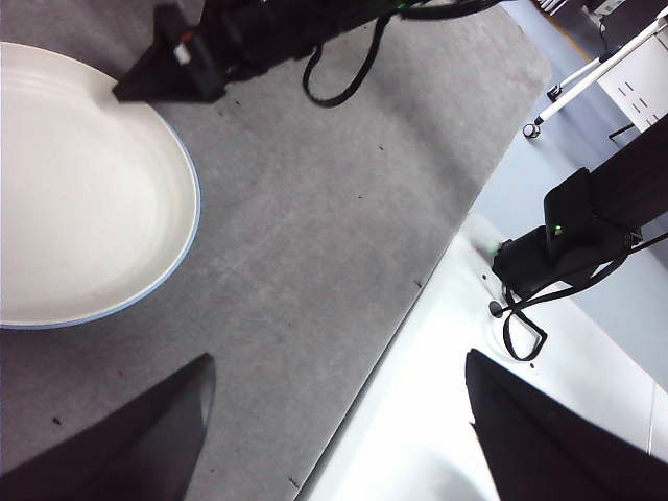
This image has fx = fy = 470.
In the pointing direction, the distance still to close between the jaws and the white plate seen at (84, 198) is 22 cm.
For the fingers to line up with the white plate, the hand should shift 18 cm to the left.
